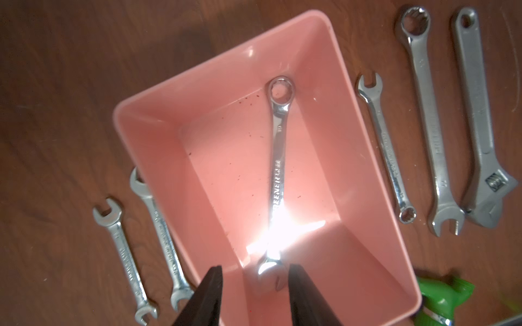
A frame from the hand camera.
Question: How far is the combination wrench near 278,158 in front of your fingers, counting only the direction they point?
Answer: Roughly 5.4 in.

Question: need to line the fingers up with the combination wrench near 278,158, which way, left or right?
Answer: Right.

